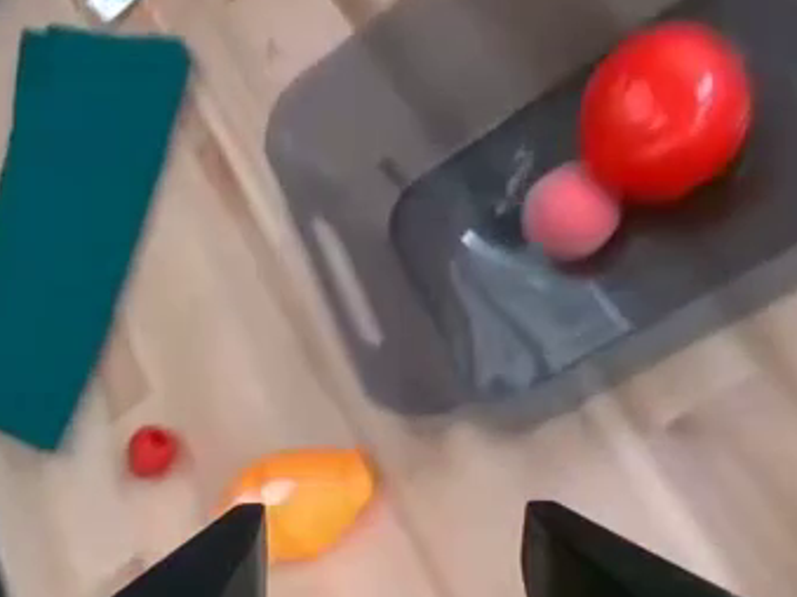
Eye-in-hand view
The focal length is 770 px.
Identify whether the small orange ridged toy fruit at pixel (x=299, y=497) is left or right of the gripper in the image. Left.
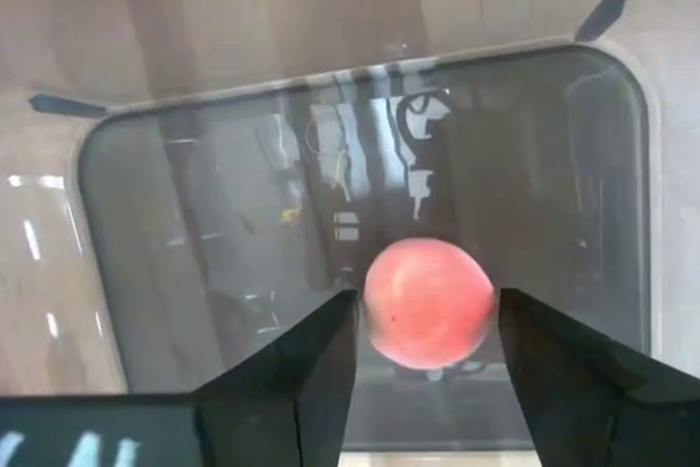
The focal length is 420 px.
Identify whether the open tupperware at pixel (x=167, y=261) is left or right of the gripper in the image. Left.
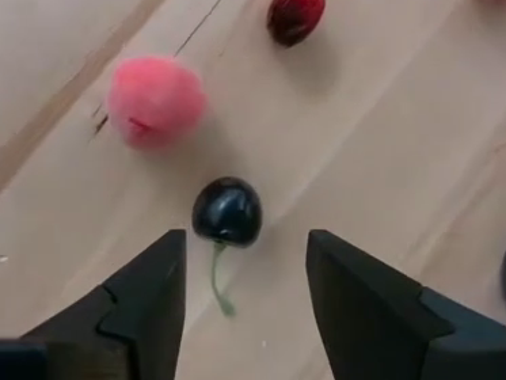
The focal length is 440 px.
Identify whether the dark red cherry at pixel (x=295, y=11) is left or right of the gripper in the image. Right.
